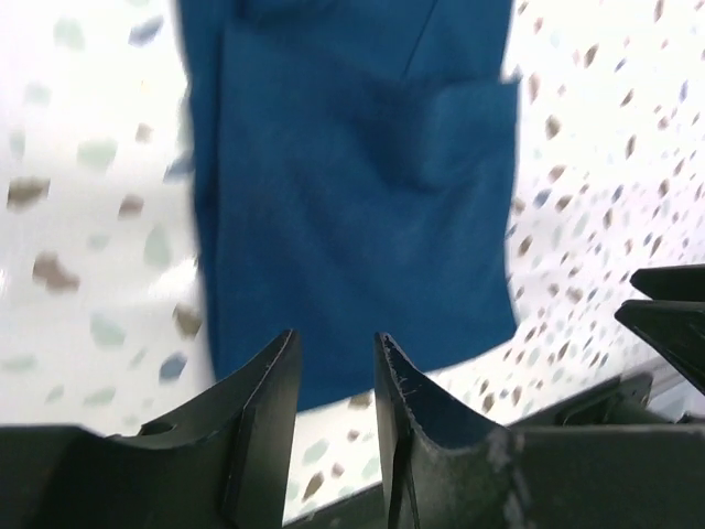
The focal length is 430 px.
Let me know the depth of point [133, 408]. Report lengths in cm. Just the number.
21.9
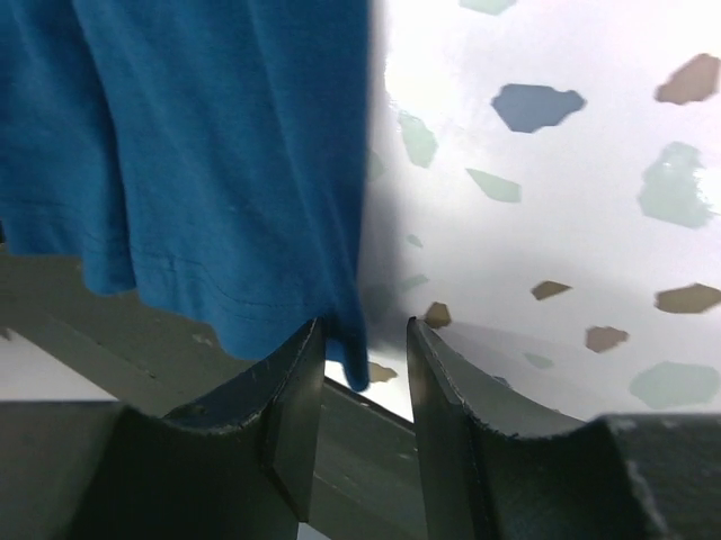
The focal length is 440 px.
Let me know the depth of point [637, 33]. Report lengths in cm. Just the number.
8.9
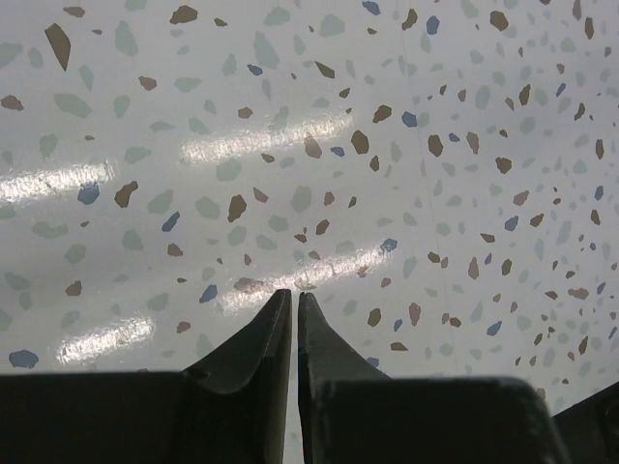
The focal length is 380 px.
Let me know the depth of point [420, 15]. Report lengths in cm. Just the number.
30.7
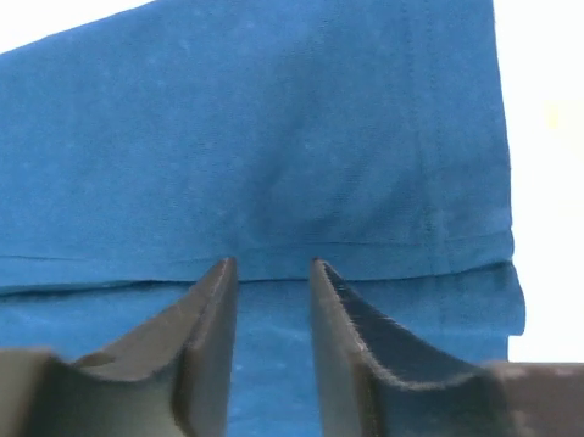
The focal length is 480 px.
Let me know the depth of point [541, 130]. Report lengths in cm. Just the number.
16.5
